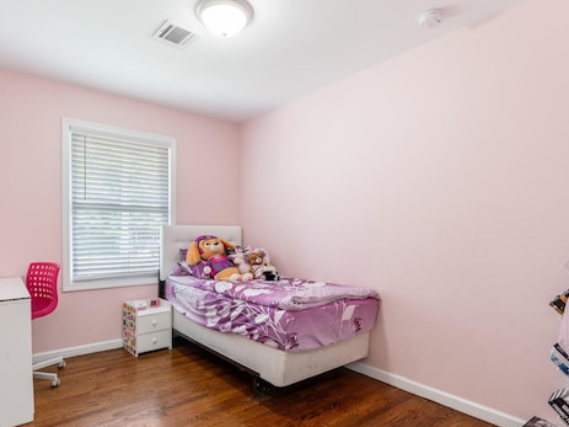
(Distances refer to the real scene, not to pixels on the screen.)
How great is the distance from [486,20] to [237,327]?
2.62 metres

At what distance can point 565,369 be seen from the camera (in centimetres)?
176

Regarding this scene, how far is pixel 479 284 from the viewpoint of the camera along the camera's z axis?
2280 mm

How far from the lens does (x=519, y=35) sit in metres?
2.17

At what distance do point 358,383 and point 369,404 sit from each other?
33cm

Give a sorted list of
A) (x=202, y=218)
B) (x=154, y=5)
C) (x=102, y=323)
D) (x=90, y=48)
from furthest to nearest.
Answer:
1. (x=202, y=218)
2. (x=102, y=323)
3. (x=90, y=48)
4. (x=154, y=5)

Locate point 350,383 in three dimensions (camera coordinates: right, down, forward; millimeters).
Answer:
(516, 1339, 2728)

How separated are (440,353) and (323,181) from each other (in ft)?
5.54

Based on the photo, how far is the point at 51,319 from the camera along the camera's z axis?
296 cm

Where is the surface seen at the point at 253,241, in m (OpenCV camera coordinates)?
(-0.38, 0.34, 4.12)

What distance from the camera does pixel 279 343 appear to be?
7.34 ft

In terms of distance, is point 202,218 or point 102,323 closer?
point 102,323

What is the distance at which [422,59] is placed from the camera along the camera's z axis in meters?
2.60

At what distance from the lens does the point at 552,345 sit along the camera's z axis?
199 centimetres

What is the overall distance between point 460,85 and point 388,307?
166 cm

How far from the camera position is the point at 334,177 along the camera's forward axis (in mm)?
3194

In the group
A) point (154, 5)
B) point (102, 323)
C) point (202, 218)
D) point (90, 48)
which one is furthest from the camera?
point (202, 218)

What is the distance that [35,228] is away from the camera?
9.60 feet

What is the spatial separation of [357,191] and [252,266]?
128cm

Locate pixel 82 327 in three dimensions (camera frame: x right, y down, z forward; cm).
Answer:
(-190, 107, 312)

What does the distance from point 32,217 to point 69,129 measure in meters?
0.86

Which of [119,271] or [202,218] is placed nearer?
[119,271]

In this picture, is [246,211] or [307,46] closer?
[307,46]
